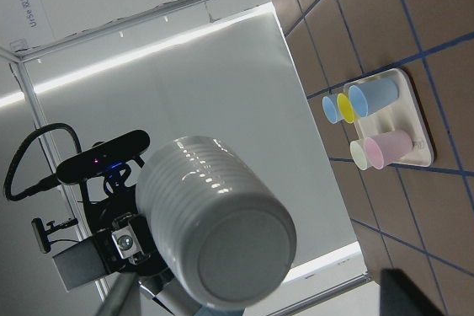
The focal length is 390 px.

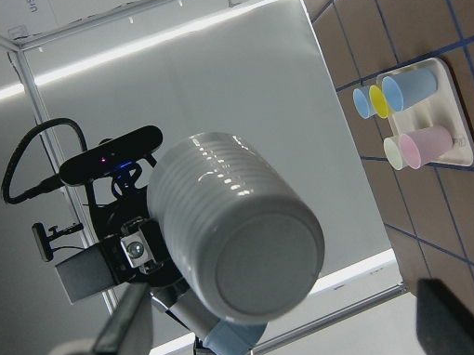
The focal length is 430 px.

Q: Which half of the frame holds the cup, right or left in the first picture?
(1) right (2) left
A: 1
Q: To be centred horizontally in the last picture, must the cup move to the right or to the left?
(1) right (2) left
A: 2
